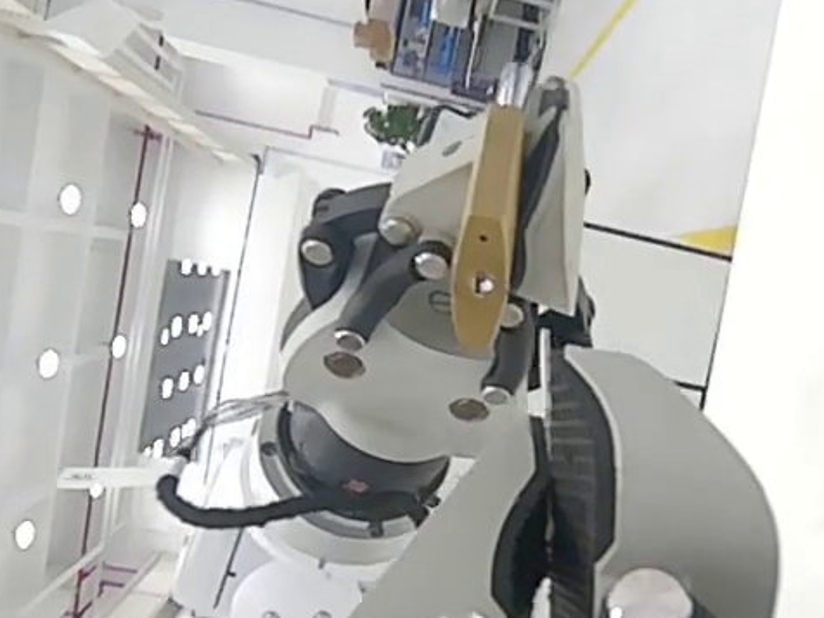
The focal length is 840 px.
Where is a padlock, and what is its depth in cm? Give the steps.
Pixel: (487, 229)
Endpoints: (471, 351), (500, 105)
Span in pixels = √((500 - 471)² + (351 - 105)²) = 248 px
True span ≈ 5.4 cm
Depth = focal length · true span / span in pixels = 840 · 5.4 / 248 = 18.3 cm
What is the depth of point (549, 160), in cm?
18.5
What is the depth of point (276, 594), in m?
0.317
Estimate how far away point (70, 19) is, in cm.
422.5
